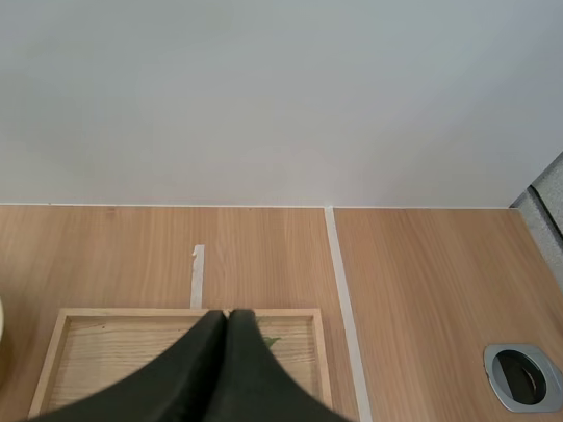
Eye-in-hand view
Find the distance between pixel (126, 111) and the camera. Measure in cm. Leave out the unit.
38.4
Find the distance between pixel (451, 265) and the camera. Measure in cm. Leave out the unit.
49.1
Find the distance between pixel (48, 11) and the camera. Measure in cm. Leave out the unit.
30.1
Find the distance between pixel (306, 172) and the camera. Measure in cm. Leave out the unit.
47.3
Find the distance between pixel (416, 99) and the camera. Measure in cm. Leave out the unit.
39.4
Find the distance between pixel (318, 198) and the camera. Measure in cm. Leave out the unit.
51.7
